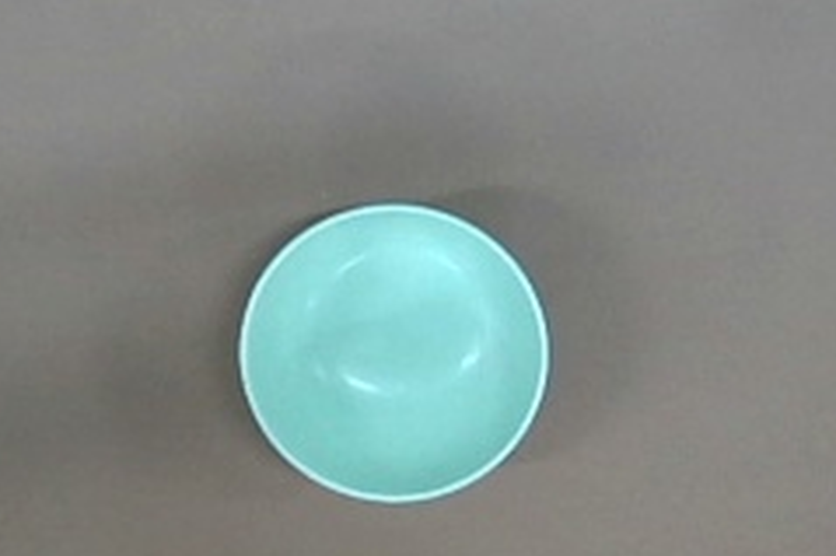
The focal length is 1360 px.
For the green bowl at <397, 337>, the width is 14cm.
